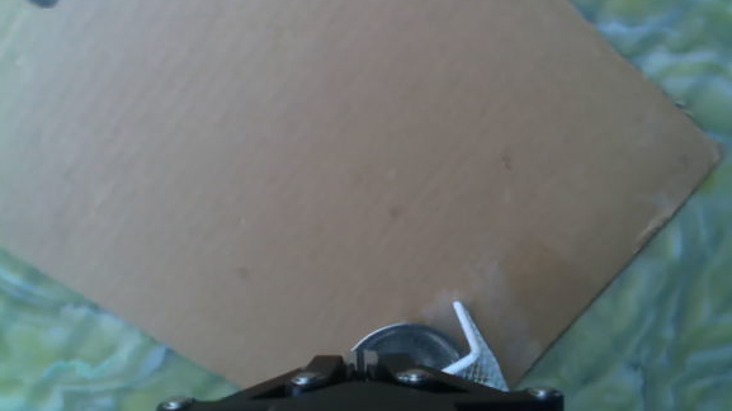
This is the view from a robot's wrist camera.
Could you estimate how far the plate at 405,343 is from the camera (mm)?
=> 351 mm or so.
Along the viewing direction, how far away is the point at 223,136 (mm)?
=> Its depth is about 315 mm.
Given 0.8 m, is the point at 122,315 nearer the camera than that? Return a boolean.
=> True
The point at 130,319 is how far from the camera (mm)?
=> That's 343 mm.
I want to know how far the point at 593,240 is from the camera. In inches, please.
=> 13.7 in, roughly.
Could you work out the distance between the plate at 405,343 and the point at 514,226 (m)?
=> That's roughly 0.097 m.
